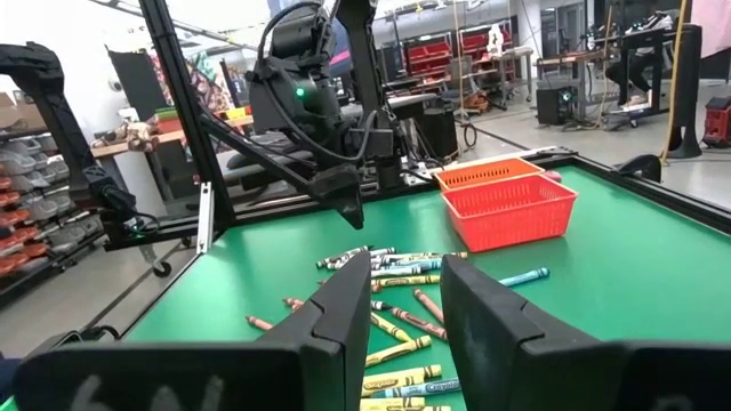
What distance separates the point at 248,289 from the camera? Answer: Depth: 56.3 centimetres.
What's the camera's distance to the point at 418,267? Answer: The depth is 50.1 centimetres.
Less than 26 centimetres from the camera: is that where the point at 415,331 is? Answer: no
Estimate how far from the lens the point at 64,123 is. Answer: 75.0 centimetres or so.
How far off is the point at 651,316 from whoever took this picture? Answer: The camera is 35.5 centimetres from the point at 651,316.
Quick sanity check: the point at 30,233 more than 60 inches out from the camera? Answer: yes
